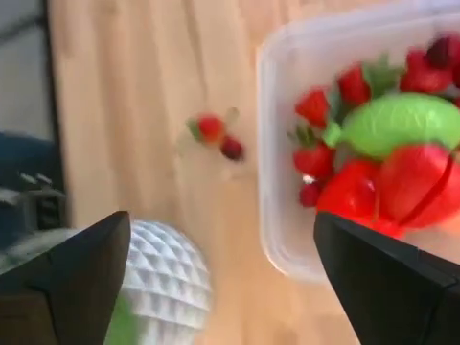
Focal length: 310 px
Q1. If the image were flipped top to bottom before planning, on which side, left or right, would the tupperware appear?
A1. right

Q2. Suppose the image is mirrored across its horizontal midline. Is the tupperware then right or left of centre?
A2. right

